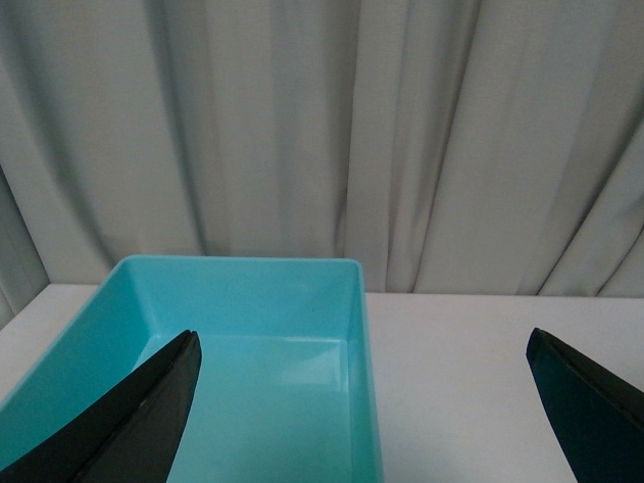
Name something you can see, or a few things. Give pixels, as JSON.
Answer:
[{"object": "turquoise bin", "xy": [251, 295]}]

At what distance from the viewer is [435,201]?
1.458 ft

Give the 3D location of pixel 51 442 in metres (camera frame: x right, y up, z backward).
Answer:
(-0.043, -0.032, -0.063)

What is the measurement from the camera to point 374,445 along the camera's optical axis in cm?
23.1

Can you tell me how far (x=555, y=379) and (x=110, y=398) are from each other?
0.303 feet

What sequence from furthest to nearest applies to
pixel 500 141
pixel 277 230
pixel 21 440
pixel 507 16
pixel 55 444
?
pixel 277 230 > pixel 500 141 > pixel 507 16 > pixel 21 440 > pixel 55 444

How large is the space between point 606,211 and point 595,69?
0.528ft

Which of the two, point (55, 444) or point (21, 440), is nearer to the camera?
point (55, 444)

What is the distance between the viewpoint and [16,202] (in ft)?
1.552

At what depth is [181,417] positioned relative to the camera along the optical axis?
8.9cm

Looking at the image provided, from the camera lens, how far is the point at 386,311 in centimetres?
50.3

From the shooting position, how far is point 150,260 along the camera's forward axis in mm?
414

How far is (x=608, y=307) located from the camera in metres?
0.515

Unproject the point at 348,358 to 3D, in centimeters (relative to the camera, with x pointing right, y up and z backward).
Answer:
(2.8, -12.4, -42.9)

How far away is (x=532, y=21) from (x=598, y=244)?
0.275 meters

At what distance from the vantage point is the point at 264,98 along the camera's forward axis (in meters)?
0.385

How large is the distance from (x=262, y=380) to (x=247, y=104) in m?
0.271

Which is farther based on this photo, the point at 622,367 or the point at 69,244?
the point at 69,244
